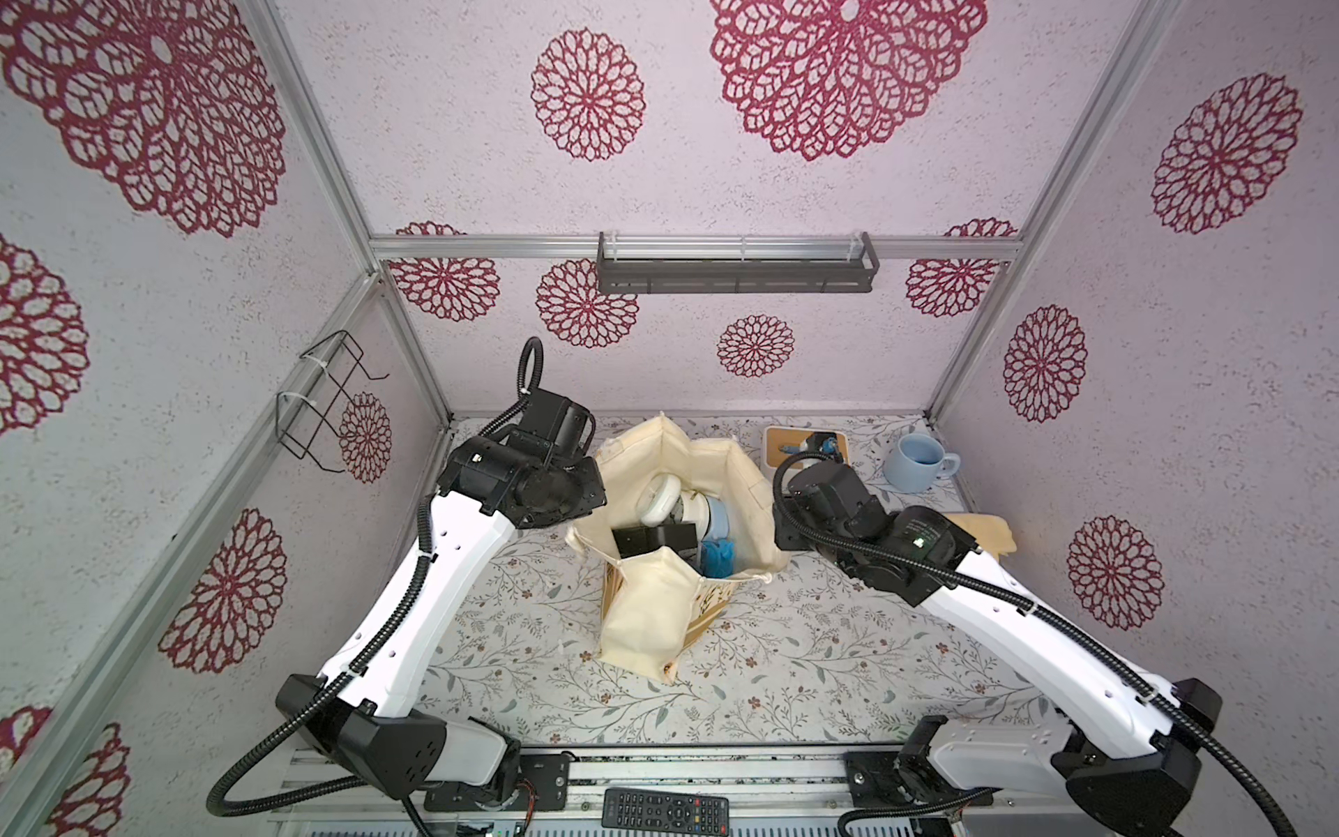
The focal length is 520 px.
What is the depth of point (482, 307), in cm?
105.6
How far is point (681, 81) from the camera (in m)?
0.77
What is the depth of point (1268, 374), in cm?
58.7
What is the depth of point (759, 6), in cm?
70.1
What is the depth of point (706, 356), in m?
1.16
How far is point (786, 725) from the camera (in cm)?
80.7
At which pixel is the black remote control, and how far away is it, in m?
(698, 815), 0.719 m
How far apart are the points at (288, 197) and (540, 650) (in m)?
0.80
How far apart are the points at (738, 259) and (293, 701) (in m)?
0.88
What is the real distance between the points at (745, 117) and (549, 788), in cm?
104.6
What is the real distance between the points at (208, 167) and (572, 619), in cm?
79.8
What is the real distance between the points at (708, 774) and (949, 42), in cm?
110.6
